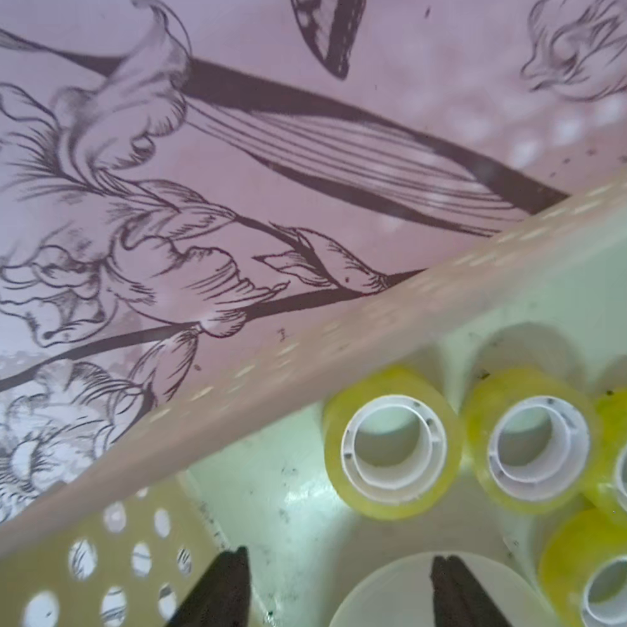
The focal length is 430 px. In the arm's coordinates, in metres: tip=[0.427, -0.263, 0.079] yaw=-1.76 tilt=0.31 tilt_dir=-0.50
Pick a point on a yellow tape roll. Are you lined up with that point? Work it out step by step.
Yellow tape roll: at (393, 490)
Going straight down, the gripper lands at: (327, 471)
Gap right in the picture ≈ 0.023 m
Gap up in the picture ≈ -0.009 m
Picture right, in the arm's axes = (cos(yaw), sin(yaw)) = (cos(-1.76), sin(-1.76)) = (-0.188, -0.982)
Picture up, in the arm's axes = (-sin(yaw), cos(yaw)) = (0.982, -0.188)
Move = gap right × picture right + gap up × picture up = 0.023 × (-0.188, -0.982) + (-0.009) × (0.982, -0.188) = (-0.013, -0.021) m
Goal = tip + move = (0.427, -0.263) + (-0.013, -0.021) = (0.414, -0.284) m
Length of the move = √((-0.013)² + (-0.021)²) = 0.025 m
Lined up (within 0.02 m)? 0.025 ≥ 0.02, so no
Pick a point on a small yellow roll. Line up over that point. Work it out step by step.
Small yellow roll: at (533, 487)
Going straight down, the gripper lands at: (327, 471)
Gap right in the picture ≈ 0.074 m
Gap up in the picture ≈ -0.010 m
Picture right, in the arm's axes = (cos(yaw), sin(yaw)) = (cos(-1.76), sin(-1.76)) = (-0.188, -0.982)
Picture up, in the arm's axes = (-sin(yaw), cos(yaw)) = (0.982, -0.188)
Move = gap right × picture right + gap up × picture up = 0.074 × (-0.188, -0.982) + (-0.010) × (0.982, -0.188) = (-0.024, -0.071) m
Goal = tip + move = (0.427, -0.263) + (-0.024, -0.071) = (0.403, -0.334) m
Length of the move = √((-0.024)² + (-0.071)²) = 0.075 m
Lined up already (within 0.02 m)? 0.075 ≥ 0.02, so no
